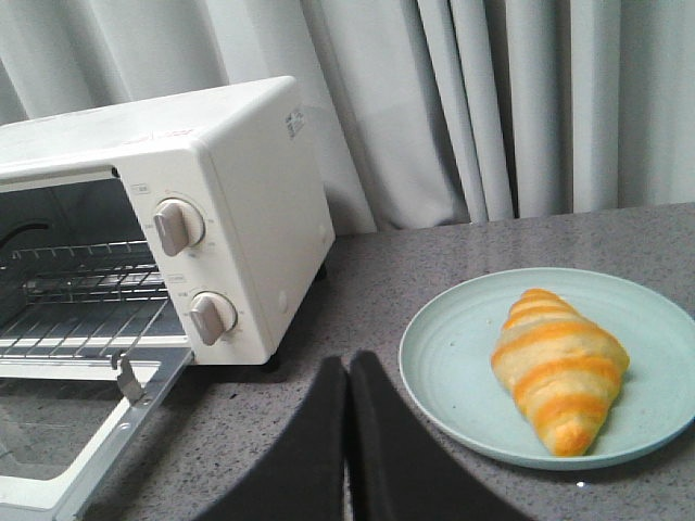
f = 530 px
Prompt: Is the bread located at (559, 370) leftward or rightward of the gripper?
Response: right

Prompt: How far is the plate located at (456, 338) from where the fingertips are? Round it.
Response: 33 cm

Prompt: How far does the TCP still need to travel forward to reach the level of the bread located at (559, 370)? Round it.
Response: 18 cm

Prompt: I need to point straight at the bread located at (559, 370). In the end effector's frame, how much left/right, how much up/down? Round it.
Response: right by 13 cm, down by 11 cm

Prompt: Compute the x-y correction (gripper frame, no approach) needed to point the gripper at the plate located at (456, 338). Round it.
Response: right by 9 cm, down by 15 cm

